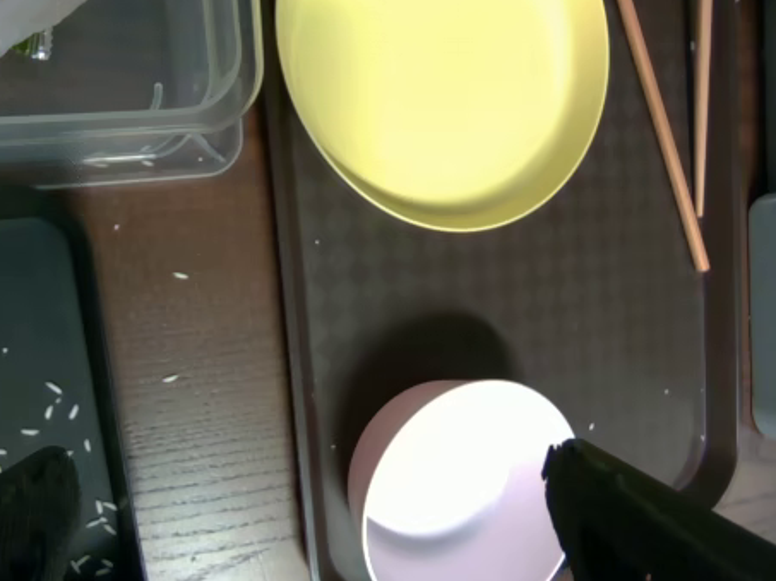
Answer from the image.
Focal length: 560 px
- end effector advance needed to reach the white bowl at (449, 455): 14.4 cm
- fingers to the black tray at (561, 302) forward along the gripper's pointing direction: 21.3 cm
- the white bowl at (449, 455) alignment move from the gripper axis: right: 7.3 cm, down: 13.4 cm
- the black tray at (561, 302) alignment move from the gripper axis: right: 14.7 cm, down: 8.3 cm
